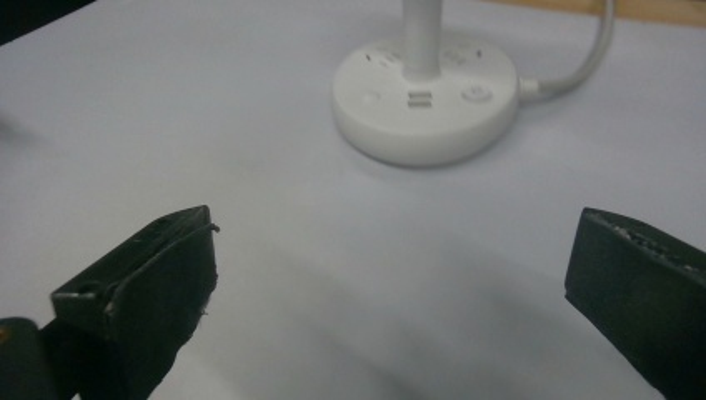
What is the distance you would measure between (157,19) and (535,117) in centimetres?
41.6

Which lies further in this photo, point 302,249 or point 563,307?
point 302,249

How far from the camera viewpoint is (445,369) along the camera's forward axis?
0.147 meters

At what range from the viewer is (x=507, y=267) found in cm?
17.1

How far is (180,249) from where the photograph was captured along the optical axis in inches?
2.84

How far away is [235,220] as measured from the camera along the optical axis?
0.690ft

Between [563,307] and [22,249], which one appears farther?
[22,249]

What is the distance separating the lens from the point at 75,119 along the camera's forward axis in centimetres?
30.1

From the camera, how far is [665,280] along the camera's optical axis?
0.064 meters

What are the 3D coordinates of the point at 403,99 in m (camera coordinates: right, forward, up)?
(0.030, 0.215, 0.060)

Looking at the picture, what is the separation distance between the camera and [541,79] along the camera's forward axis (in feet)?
0.847

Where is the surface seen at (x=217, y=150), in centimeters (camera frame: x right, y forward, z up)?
(-9.4, 25.2, 3.4)

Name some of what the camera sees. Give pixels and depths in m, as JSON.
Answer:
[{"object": "thin upright stem", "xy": [422, 32], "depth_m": 0.200}]

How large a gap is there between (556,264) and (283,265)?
13.2cm

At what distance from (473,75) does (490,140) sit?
0.044 meters

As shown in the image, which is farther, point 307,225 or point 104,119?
point 104,119

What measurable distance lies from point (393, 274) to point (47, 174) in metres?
0.260

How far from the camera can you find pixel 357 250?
0.187m
